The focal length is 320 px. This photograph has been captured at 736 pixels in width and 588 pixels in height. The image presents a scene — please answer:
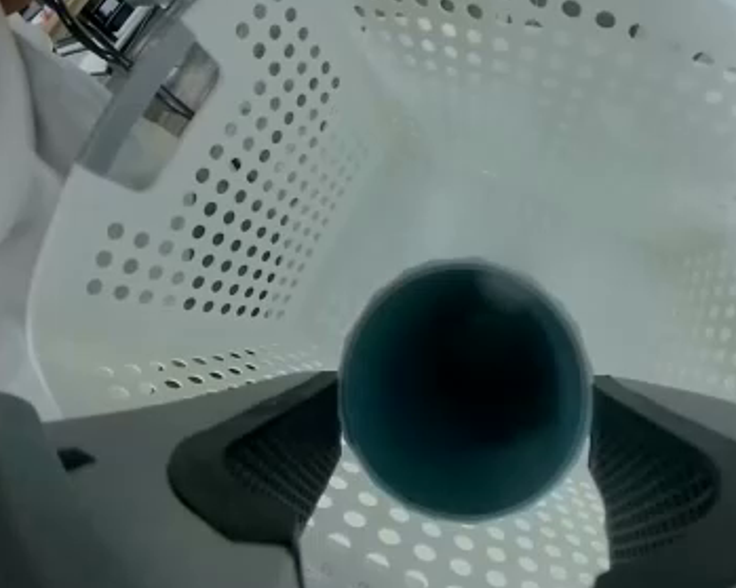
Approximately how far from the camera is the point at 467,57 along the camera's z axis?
142 millimetres

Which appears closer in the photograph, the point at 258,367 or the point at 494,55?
the point at 494,55

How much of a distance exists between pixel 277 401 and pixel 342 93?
217 millimetres

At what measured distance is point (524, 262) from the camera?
24.4 centimetres

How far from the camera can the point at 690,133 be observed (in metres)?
0.092

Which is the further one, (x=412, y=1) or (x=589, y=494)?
(x=589, y=494)

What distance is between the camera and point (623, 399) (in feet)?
0.204

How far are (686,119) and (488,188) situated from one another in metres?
0.174

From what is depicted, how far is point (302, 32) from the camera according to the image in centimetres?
15.8

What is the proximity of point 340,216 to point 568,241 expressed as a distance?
207 mm

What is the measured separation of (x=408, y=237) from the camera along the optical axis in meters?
0.280

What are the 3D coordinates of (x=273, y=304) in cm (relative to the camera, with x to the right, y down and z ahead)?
(-7.9, 1.0, 27.5)

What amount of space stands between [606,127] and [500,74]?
7.1 centimetres

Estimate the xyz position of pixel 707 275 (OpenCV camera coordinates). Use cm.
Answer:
(24.1, 0.1, 14.6)

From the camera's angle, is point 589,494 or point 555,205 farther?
point 555,205

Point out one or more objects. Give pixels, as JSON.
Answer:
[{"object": "round dark cup", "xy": [469, 386]}]

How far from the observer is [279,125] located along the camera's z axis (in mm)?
191

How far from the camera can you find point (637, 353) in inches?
8.03
